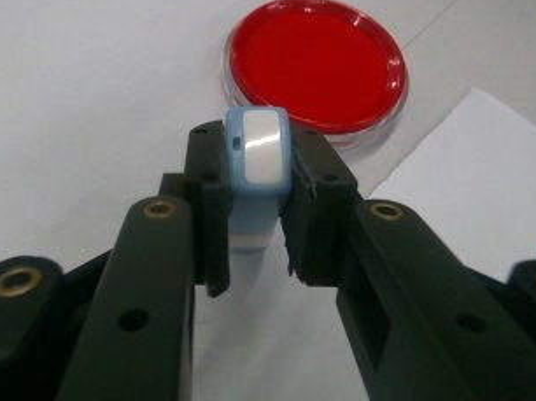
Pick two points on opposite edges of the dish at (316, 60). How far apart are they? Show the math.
Physical span ≈ 7.7 cm
Opposite edges: (236, 27), (401, 108)
Span in pixels = √((401 − 236)² + (108 − 27)²) = 184 px
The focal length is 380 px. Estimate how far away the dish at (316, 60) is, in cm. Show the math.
Distance = focal length × physical span / span in pixels = 380 × 7.7 / 184 = 15.9 cm
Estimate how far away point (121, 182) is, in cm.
14.5
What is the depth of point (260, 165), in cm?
9.7
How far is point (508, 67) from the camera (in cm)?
18.7
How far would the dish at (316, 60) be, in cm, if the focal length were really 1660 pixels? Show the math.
Distance = focal length × physical span / span in pixels = 1660 × 7.7 / 184 = 69.5 cm
